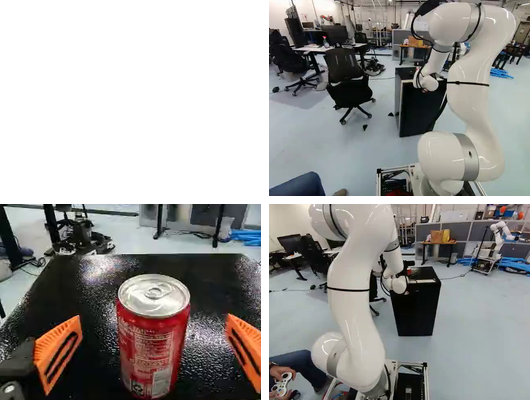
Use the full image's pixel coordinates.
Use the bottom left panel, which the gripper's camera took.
The span of the red drink can at [152, 347] from edge to edge is 5.4 cm.
In the real world, the longest dimension of the red drink can at [152, 347] is about 11.4 cm.
